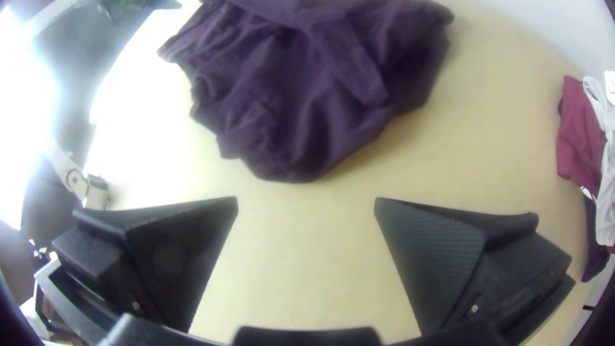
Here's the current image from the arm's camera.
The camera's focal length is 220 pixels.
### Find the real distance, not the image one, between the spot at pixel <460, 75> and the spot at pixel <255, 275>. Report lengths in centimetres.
33.7 cm.

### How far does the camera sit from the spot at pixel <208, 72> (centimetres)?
28.5 cm.

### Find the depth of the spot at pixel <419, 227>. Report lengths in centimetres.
6.7 cm.

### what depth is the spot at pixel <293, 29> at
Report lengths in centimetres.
29.4 cm.

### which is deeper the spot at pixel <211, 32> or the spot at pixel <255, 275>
The spot at pixel <211, 32>.

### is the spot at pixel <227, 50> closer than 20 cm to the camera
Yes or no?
No.

